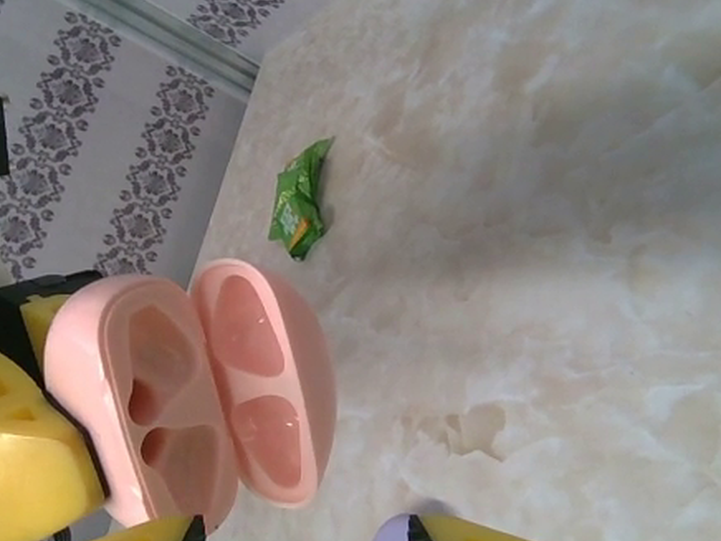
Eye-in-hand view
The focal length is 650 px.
The depth of point 587,14 is 37 cm.
From the lens, point 520,65 is about 41 cm away.
From where the picture was taken, the pink charging case at pixel 197,394 is about 12 cm away.
The depth of point 53,475 is 11 cm.
Checking point 224,364 against point 510,244, the one with less depth is point 224,364.
Depth comparison of point 673,344 and point 109,344: the farther is point 673,344.
